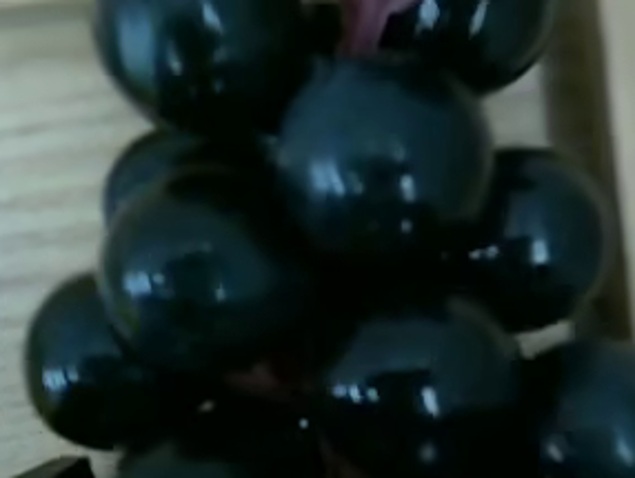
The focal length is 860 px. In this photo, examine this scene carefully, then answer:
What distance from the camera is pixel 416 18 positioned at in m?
0.086

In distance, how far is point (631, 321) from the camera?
0.111 m

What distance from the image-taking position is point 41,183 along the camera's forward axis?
12.7 cm

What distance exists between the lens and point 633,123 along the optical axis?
107mm

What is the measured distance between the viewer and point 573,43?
11.7cm

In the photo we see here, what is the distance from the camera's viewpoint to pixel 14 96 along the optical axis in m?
0.126

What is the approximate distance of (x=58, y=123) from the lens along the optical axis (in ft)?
0.412

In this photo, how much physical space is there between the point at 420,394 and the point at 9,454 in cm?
7.9

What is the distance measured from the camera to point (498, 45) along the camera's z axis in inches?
3.40

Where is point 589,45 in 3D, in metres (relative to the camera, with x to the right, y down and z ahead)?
(0.037, -0.026, 0.113)

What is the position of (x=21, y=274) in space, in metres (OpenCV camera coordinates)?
(-0.041, 0.005, 0.129)

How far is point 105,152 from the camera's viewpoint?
12.6 centimetres

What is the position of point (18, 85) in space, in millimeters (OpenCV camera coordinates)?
(-40, -21, 125)
